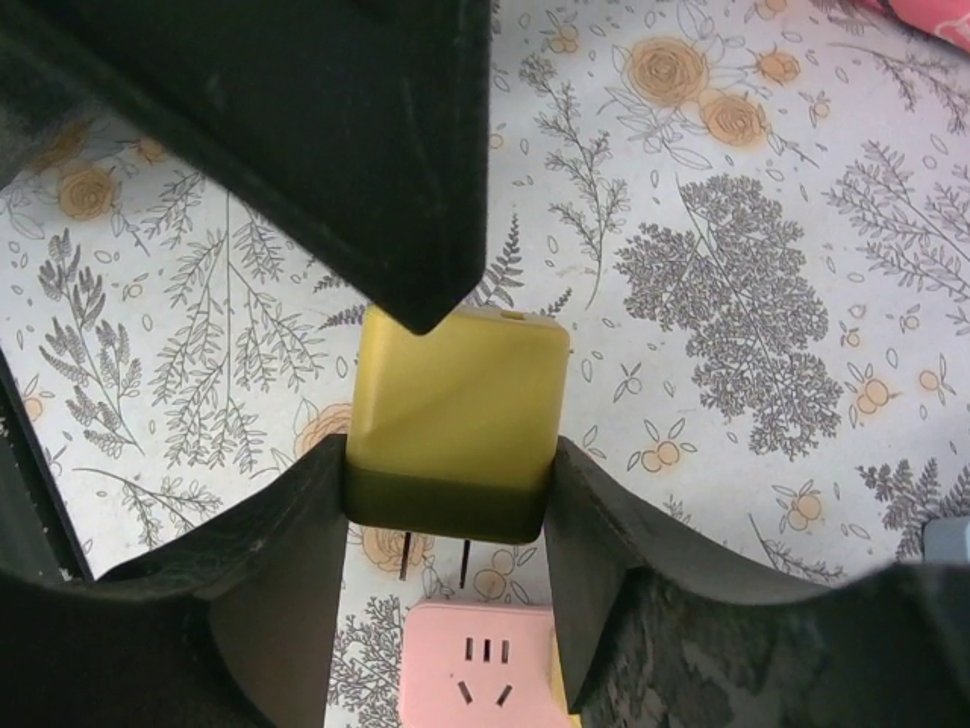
Which one's nearer, the pink plug near (478, 645) or the yellow plug near (459, 387)? Return JSON.
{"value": "yellow plug"}

Could you tell me how far apart the yellow plug near (459, 387) and the pink plug near (478, 645) really are, in centimeters? Round it. Return JSON.
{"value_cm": 14}

Tell me how wide the yellow plug near (459, 387) is. Give it in centimeters. Round it. Return JSON.
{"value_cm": 4}

